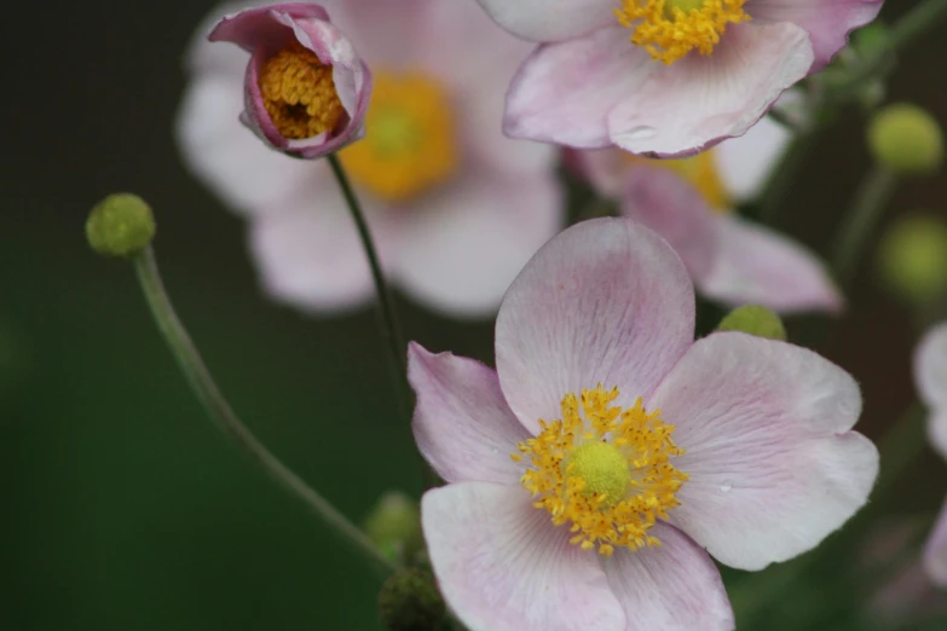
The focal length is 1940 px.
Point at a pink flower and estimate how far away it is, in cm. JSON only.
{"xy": [715, 223], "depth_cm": 28.0}
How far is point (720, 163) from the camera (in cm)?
31.8
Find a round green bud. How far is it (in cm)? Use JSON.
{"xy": [120, 225], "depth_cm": 22.4}
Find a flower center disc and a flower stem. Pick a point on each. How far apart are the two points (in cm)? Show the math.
Flower center disc: pixel (604, 470), depth ≈ 23.0 cm
Flower stem: pixel (231, 417), depth ≈ 22.8 cm
Difference in the image plane ≈ 4.4 cm
Depth difference = 23.0 - 22.8 = 0.2 cm
Straight-line distance = √(difference in the image plane² + depth difference²) = √(4.4² + 0.2²) = 4.4 cm
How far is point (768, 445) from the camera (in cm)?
22.6
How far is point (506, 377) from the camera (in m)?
0.225
